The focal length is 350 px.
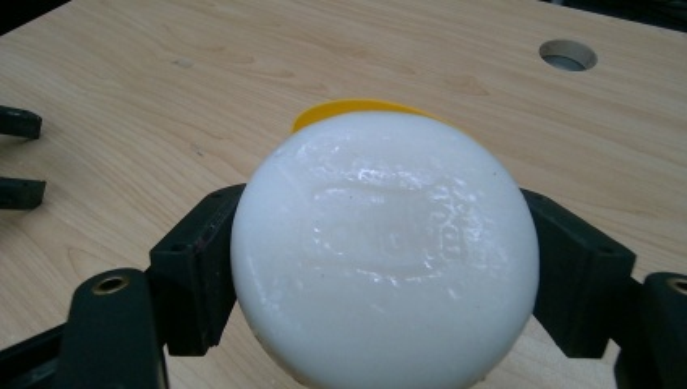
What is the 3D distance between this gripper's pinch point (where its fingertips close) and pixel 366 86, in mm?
227

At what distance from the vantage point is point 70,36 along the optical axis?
1.275 feet

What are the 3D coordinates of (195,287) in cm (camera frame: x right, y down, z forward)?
(-2.8, 1.8, 6.7)

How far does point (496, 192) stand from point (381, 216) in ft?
0.085

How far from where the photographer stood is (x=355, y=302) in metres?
0.065

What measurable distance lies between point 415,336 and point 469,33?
36.5 cm

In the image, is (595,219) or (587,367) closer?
(587,367)

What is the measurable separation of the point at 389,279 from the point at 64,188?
298 mm

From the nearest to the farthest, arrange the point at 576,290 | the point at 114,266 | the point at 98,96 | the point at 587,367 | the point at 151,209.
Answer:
1. the point at 576,290
2. the point at 587,367
3. the point at 114,266
4. the point at 151,209
5. the point at 98,96

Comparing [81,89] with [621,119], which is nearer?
[621,119]

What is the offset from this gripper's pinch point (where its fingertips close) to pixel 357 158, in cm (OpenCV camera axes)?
(-0.6, -1.4, -3.5)

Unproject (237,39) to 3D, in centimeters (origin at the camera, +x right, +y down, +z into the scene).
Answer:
(-11.0, -16.2, 36.7)

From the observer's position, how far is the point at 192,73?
33.9 cm

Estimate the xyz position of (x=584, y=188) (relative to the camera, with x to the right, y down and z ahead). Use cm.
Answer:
(16.6, -0.4, 24.1)

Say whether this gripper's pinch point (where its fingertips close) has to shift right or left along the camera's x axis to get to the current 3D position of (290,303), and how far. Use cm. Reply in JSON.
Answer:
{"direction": "left", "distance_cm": 1.9}

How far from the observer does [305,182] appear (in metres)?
0.075

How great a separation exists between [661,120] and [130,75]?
1.533ft

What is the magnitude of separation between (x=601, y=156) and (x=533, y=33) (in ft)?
0.531

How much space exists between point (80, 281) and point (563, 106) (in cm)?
37.6

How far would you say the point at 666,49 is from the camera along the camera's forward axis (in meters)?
0.324

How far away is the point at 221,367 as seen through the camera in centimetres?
18.8

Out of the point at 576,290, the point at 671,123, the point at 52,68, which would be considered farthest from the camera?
the point at 52,68

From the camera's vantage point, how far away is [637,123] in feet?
0.899

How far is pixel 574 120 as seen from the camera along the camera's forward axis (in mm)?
279

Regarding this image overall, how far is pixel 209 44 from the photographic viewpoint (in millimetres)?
365

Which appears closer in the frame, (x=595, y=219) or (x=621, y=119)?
(x=595, y=219)

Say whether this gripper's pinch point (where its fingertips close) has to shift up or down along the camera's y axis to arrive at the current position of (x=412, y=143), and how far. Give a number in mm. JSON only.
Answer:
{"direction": "up", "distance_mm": 18}
